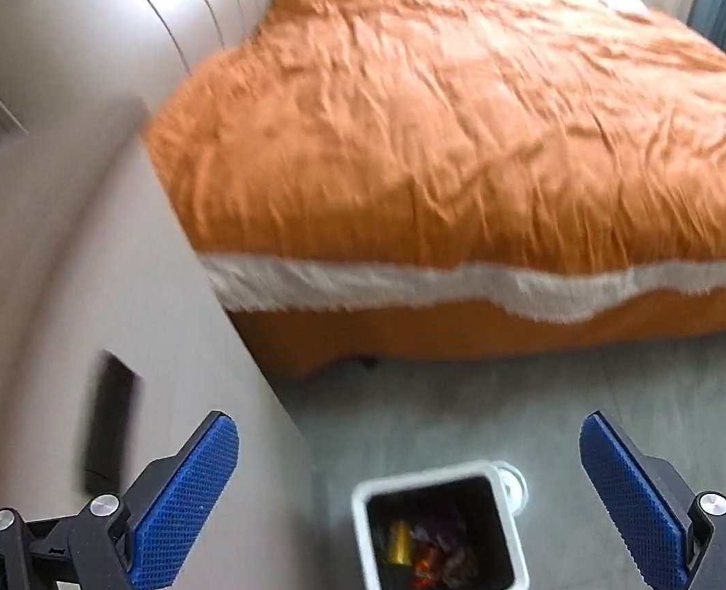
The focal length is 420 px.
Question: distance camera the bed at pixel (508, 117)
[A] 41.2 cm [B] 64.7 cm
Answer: [B] 64.7 cm

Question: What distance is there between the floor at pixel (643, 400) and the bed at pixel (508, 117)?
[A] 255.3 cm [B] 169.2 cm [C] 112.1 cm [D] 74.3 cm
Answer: [D] 74.3 cm

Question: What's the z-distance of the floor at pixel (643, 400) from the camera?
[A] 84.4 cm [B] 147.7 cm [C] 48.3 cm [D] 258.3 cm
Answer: [A] 84.4 cm

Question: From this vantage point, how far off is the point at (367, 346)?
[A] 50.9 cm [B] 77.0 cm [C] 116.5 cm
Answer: [B] 77.0 cm

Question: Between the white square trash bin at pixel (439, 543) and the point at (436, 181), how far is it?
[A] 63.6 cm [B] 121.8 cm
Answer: [A] 63.6 cm

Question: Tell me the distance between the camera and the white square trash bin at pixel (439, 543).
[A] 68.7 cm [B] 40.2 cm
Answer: [A] 68.7 cm

